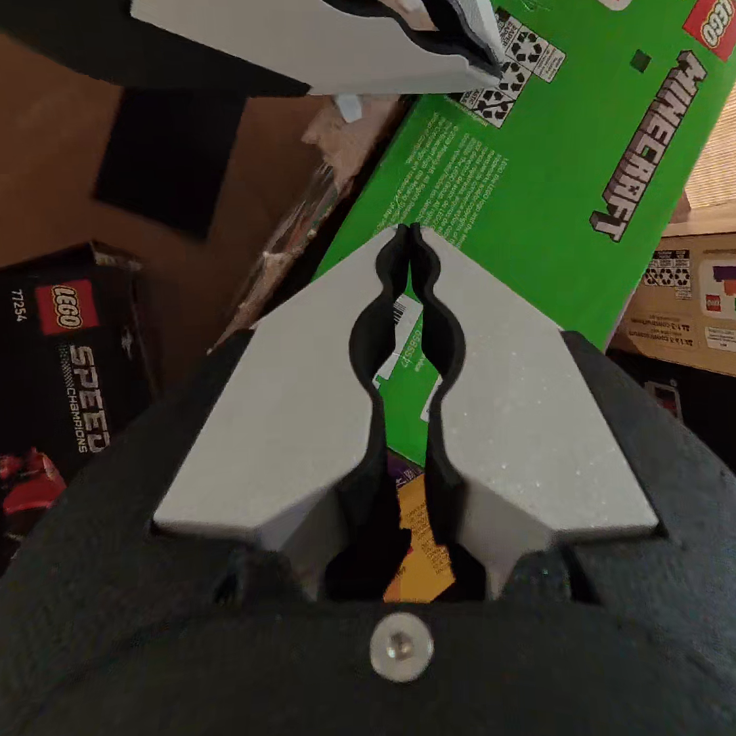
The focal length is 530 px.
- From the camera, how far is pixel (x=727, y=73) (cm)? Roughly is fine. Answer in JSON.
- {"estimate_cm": 15}
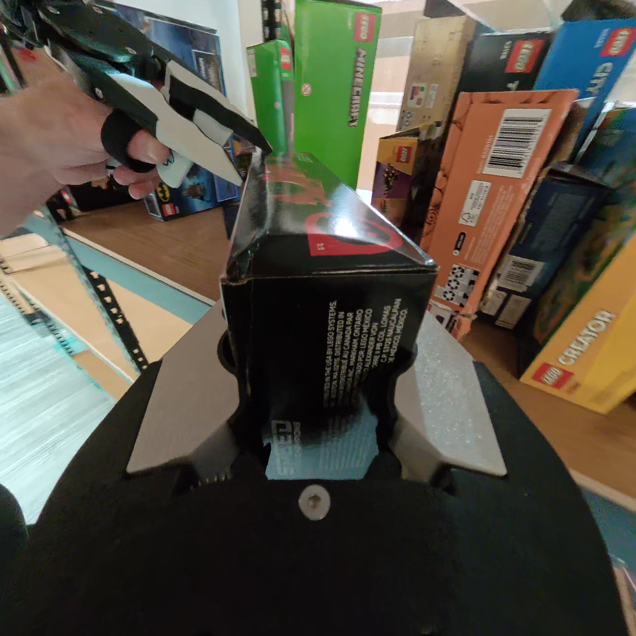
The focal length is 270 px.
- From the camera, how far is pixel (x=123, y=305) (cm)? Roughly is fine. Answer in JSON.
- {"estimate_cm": 109}
